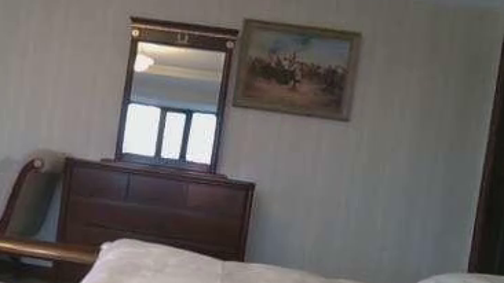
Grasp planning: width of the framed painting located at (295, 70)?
80 centimetres
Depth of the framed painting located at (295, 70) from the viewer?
366 centimetres
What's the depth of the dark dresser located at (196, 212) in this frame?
325 centimetres
